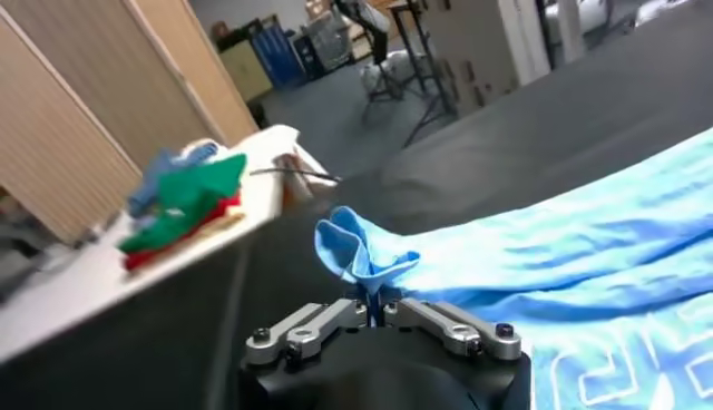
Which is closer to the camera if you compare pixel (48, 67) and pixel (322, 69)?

pixel (48, 67)

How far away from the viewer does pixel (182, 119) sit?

approx. 6.2 feet

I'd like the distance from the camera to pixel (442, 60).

approx. 5.9 feet

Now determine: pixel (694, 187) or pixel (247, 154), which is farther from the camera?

pixel (247, 154)

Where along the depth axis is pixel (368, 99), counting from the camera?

approx. 12.5 feet

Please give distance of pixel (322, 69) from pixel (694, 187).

approx. 21.1 feet

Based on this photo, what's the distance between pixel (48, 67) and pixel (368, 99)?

approx. 8.8 feet

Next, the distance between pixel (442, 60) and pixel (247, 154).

approx. 4.1 feet

